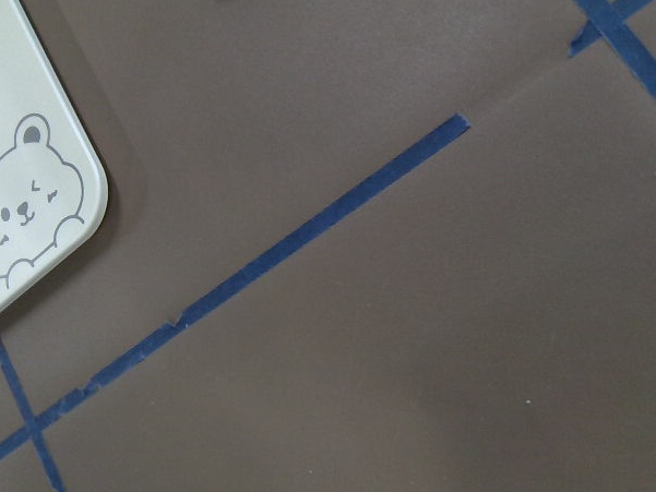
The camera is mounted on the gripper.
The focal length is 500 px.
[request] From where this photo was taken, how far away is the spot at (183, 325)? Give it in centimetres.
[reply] Around 29.0cm.
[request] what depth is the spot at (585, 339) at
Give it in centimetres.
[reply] It's about 22.1cm away.
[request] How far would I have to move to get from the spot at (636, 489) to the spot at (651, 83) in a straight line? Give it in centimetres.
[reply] About 17.2cm, straight-line.
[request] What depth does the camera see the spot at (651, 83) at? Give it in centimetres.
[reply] Roughly 21.6cm from the viewpoint.
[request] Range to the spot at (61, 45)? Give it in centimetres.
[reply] Its depth is about 32.9cm.
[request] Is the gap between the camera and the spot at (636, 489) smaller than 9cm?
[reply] Nope.
